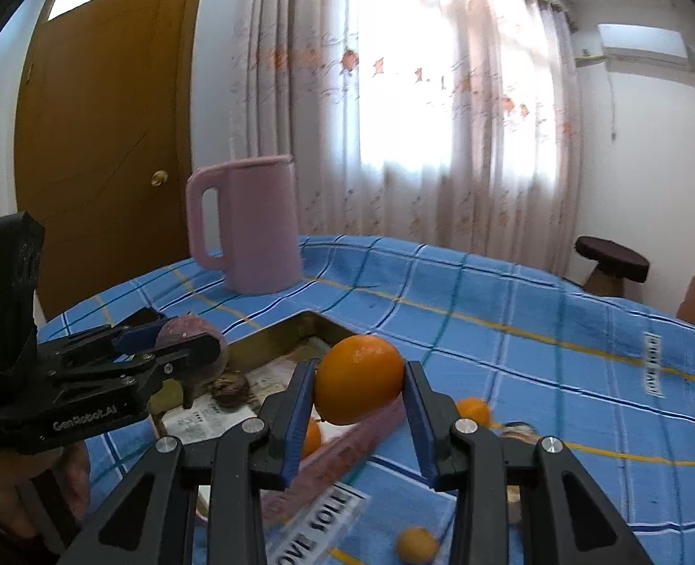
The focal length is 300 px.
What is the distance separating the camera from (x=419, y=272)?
43.0 cm

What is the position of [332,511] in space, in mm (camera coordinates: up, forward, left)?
(-151, 153, 11)

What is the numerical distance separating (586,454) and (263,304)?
0.438 metres

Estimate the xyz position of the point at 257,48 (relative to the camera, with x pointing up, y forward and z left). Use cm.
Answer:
(82.1, 76.0, 32.0)

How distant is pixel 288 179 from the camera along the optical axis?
432mm

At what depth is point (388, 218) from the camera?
1278 millimetres

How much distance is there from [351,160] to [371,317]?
0.847m

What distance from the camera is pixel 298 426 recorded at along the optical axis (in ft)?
0.275

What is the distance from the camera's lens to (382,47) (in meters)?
0.937

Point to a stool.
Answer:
(611, 262)

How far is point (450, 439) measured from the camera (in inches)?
2.80

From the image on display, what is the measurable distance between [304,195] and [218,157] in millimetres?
356

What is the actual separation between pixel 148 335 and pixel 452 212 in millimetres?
1401

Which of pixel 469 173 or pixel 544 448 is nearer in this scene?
pixel 544 448

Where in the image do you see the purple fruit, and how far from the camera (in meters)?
(185, 332), 0.159 meters

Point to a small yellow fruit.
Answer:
[417,545]

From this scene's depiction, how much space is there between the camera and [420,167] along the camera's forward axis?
121.0cm

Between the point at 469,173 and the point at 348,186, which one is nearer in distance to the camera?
the point at 348,186

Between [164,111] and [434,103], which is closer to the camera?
[164,111]

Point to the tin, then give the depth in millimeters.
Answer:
[305, 325], 321 millimeters

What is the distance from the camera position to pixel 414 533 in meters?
0.121
